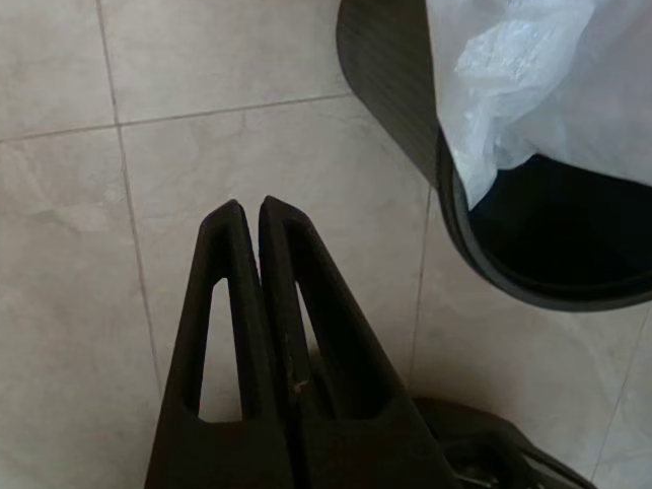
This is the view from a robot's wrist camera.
- Please determine how far apart the bin at (564, 283) and point (281, 65) are. [m]
- 0.296 m
- How far back from the lens is the bin at (564, 283)? [m]
- 0.465 m
- Of point (281, 65) and point (508, 106), which sits deeper in the scene?
- point (281, 65)
